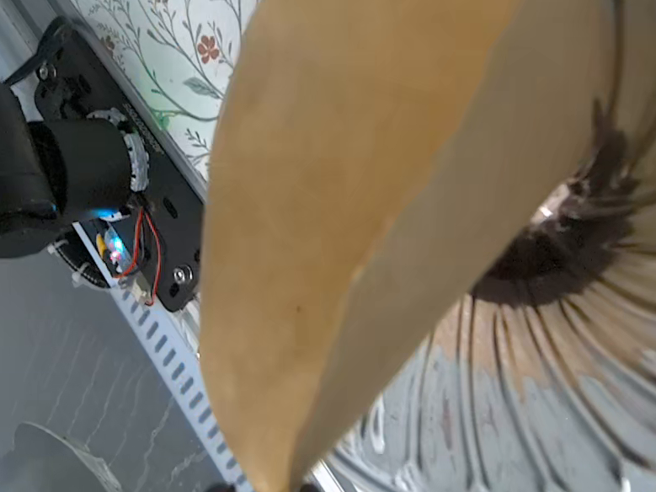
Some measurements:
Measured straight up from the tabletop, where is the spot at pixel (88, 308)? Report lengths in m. ~0.000 meters
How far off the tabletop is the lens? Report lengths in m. ~0.256 meters
